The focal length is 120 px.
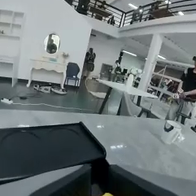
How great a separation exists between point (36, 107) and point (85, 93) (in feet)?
5.65

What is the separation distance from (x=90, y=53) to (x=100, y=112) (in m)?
4.62

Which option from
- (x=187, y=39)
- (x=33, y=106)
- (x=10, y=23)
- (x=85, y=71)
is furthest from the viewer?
(x=85, y=71)

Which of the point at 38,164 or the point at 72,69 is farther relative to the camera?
the point at 72,69

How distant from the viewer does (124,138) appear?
18.82 inches

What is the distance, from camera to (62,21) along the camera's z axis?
3127mm

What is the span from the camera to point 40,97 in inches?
102.11

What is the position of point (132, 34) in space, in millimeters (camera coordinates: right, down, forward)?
(1356, -2562, 4559)

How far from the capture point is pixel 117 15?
556.8cm

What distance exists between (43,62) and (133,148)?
3210mm

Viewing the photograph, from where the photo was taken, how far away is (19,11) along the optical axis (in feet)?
8.16

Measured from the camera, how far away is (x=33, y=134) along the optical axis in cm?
27.0

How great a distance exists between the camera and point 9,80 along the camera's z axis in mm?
3141

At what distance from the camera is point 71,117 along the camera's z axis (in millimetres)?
548

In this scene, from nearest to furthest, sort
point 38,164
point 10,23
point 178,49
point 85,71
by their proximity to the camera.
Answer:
1. point 38,164
2. point 10,23
3. point 178,49
4. point 85,71

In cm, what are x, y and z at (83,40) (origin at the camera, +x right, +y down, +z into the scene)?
(-44.9, -177.3, 358.0)

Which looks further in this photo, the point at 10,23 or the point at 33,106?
the point at 10,23

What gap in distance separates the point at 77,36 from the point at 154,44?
92.69 inches

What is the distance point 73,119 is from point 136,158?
11.99 inches

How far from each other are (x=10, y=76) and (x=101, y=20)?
4556 millimetres

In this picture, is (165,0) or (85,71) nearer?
(165,0)

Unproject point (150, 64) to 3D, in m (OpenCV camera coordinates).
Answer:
(1.620, -1.057, 3.616)

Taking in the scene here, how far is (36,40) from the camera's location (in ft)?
9.85
